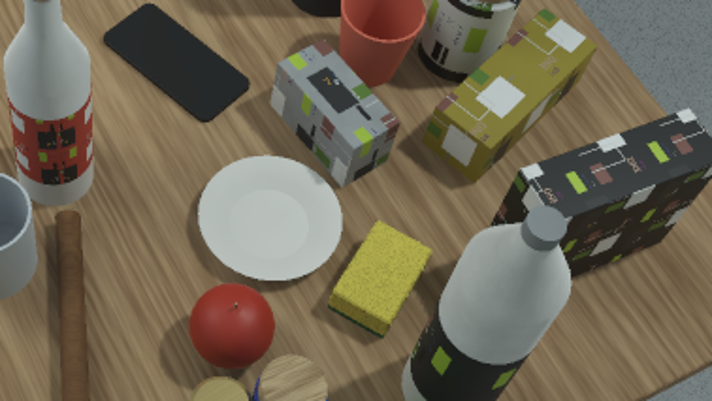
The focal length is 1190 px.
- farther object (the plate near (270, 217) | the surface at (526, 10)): The surface at (526, 10)
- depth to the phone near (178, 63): 4.2 feet
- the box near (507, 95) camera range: 4.1 feet
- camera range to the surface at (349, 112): 3.9 feet
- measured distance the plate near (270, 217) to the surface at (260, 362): 0.5 feet
